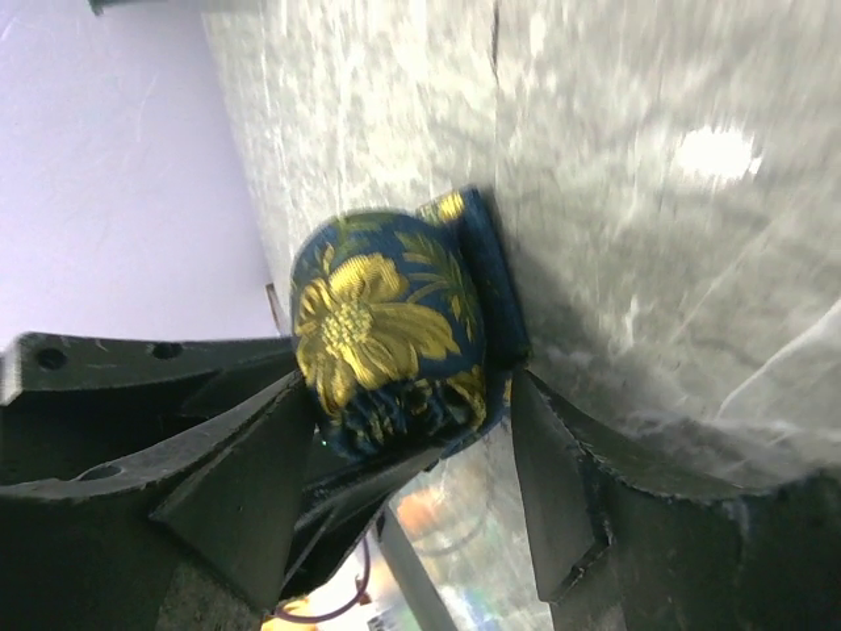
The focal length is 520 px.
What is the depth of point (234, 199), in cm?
65.0
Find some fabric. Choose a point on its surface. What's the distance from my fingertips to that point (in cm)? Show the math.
Where the fingertips would meet: pixel (412, 377), depth ≈ 14.9 cm
Fabric: pixel (410, 331), depth ≈ 12.9 cm
Ahead = object depth - fingertip depth = 12.9 - 14.9 = -2.0 cm
Right of the fingertips ≈ 0.0 cm
Down from the fingertips ≈ -1.4 cm
Straight-line distance = √(ahead² + right² + down²) = √((-2.0)² + 0.0² + (-1.4)²) = 2.4 cm
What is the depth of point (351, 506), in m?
0.17
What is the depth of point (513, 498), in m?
0.20
